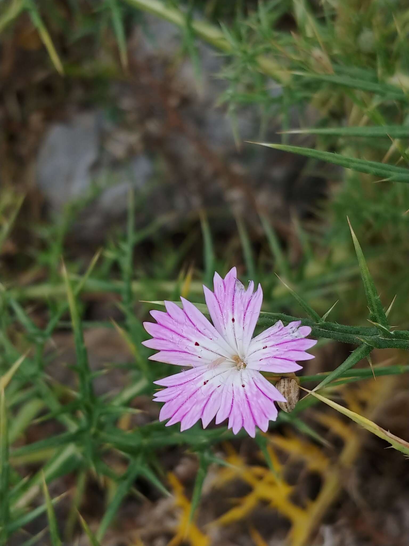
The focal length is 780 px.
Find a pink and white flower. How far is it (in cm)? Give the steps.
Pixel: (223, 357)
Edges: (155, 398), (299, 321)
Span in pixels = sqrt((299 - 155)^2 + (398 - 321)^2) = 163 px
Real span: about 2.5 cm
Depth = focal length * real span / span in pixels = 780 * 2.5 / 163 = 12.0 cm
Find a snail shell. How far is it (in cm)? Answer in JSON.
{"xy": [288, 393], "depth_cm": 11.3}
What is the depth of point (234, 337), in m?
0.123
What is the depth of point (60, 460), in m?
0.162
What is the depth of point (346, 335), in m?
0.113
